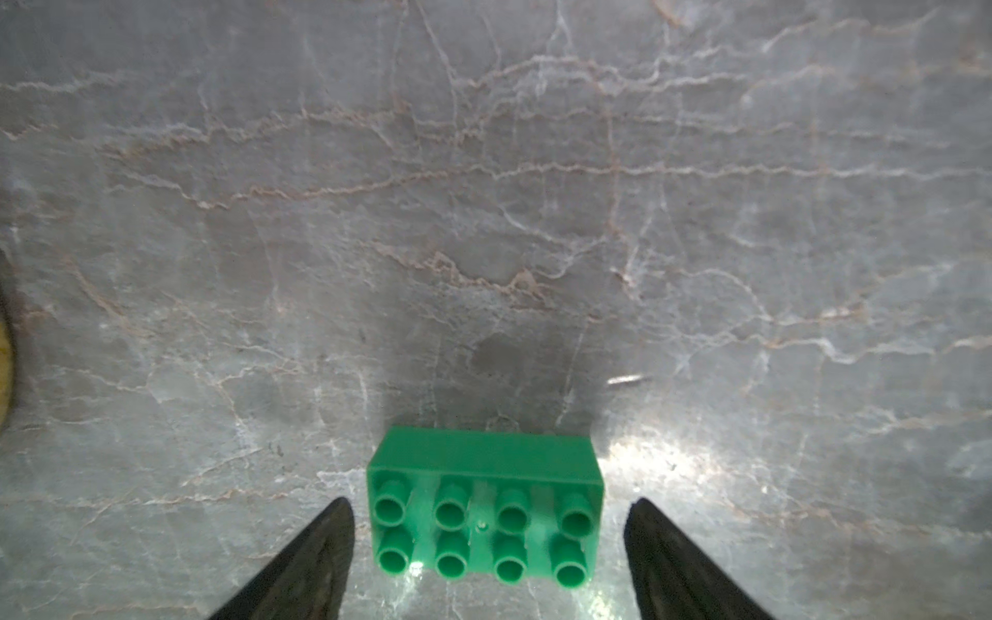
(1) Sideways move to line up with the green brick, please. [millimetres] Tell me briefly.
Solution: Approximately 3mm left.
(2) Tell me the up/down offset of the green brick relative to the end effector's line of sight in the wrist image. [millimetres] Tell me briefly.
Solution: Offset is 7mm up.
